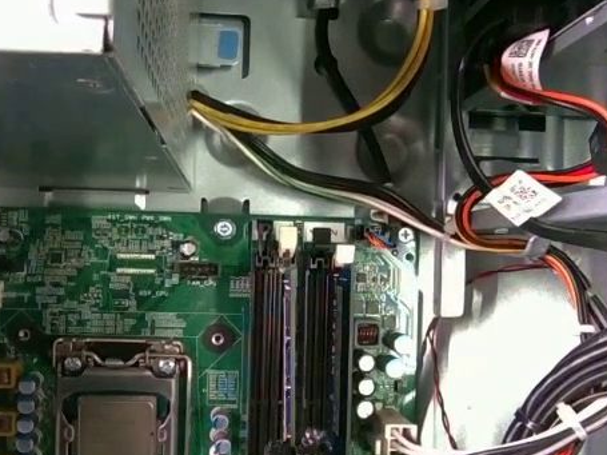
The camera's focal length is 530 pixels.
depth to the processor socket at [118, 442] (centimetres):
19.2
depth to the ram at [339, 344] (centimetres):
19.9
depth to the surface at [164, 36] (centimetres):
12.0
depth to the surface at [92, 6] (centimetres):
6.7
depth to the surface at [292, 287] (centimetres):
20.3
